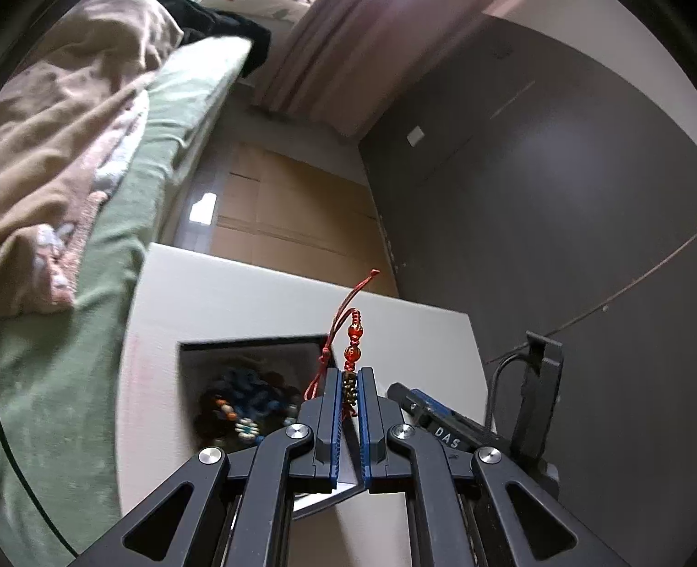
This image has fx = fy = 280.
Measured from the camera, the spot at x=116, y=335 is 0.169 metres away.
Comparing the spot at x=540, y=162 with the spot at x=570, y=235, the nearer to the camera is the spot at x=570, y=235.
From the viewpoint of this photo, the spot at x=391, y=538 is 0.179 metres away.
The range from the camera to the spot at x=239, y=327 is 0.220 metres.
